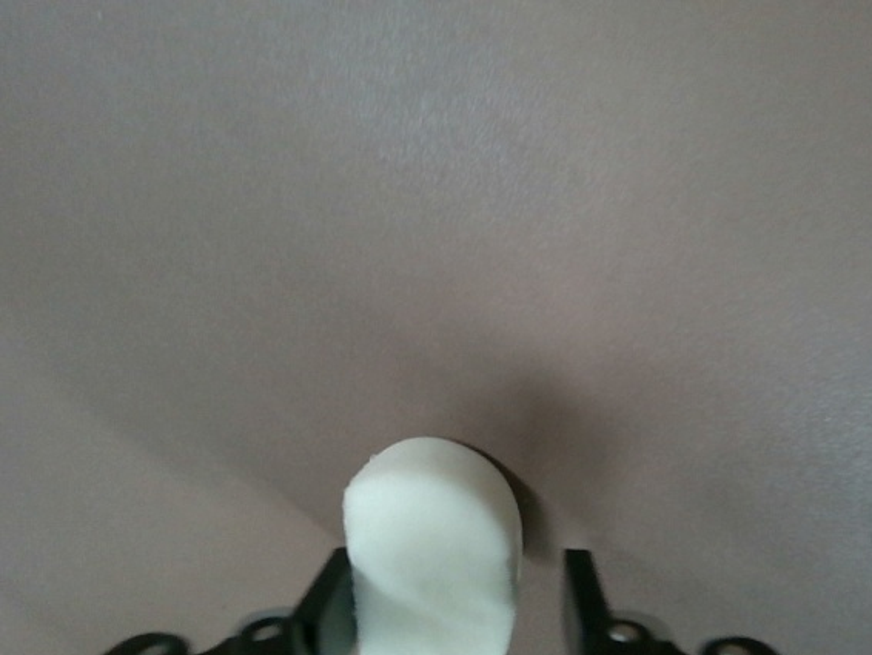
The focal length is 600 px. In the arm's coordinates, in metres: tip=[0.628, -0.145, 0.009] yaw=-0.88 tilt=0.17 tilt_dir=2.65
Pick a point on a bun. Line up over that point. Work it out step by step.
Bun: pixel (435, 571)
Where the gripper would land: (460, 602)
Error right in the image ≈ 0.000 m
Error up in the image ≈ 0.020 m
Image right, in the arm's axes = (cos(yaw), sin(yaw)) = (cos(-0.88), sin(-0.88)) = (0.637, -0.771)
Image up, in the arm's axes = (-sin(yaw), cos(yaw)) = (0.771, 0.637)
Move = error right * image right + error up * image up = 0.000 * (0.637, -0.771) + 0.020 * (0.771, 0.637) = (0.015, 0.013) m
New position = tip + move = (0.628, -0.145) + (0.015, 0.013) = (0.643, -0.132) m
Distance to move = sqrt(0.015^2 + 0.013^2) = 0.01985 m
Lined up before the move (within 0.02 m)? 0.01985 < 0.02, so yes
